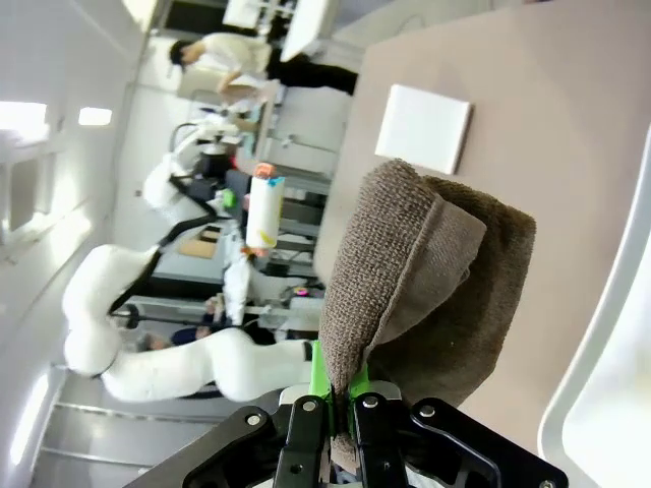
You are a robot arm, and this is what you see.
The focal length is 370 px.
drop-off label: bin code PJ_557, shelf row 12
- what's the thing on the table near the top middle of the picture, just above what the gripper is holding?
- a flat white square
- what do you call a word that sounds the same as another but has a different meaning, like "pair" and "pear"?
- it's called a homophone.
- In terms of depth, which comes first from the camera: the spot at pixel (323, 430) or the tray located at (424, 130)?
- The spot at pixel (323, 430).
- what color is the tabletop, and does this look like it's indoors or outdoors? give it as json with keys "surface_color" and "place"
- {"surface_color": "beige", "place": "indoors"}
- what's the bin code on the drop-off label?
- PJ_557
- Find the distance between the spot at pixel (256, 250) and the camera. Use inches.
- Around 21.5 in.
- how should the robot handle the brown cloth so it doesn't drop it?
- keep a firm grip on the bunched fabric and move it slowly so it doesn't slip out.
